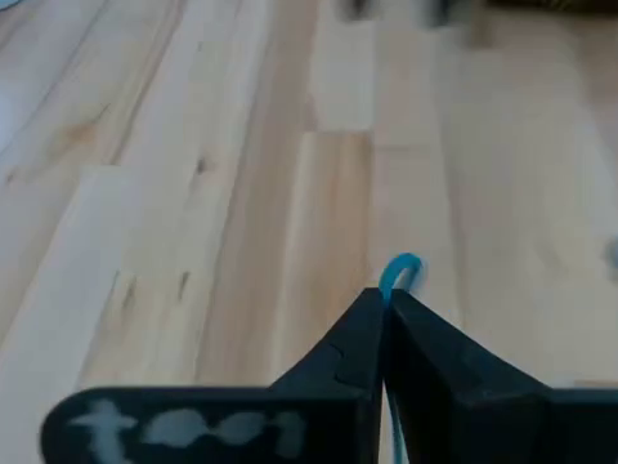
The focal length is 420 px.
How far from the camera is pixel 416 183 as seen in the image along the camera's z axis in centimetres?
23.5

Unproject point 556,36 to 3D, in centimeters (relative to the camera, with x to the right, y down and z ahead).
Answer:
(18.3, -14.4, 29.0)

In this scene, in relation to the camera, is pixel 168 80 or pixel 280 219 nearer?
pixel 280 219

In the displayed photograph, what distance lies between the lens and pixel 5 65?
33.8 cm

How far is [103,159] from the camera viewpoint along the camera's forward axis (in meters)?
0.27

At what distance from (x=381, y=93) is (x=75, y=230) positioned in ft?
0.67

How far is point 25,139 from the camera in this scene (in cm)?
29.1

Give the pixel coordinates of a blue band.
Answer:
(399,270)

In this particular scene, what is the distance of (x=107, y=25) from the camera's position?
354 mm

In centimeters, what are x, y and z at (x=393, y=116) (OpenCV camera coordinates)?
(5.5, -7.4, 26.5)

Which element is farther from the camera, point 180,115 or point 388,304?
point 180,115

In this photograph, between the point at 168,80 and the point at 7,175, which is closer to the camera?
the point at 7,175

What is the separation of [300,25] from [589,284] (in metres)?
0.27

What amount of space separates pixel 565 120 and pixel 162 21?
12.32 inches

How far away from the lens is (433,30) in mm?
308

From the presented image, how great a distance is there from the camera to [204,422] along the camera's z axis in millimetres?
37

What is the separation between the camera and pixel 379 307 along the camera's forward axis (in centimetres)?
9.2

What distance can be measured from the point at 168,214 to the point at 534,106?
23.6 centimetres
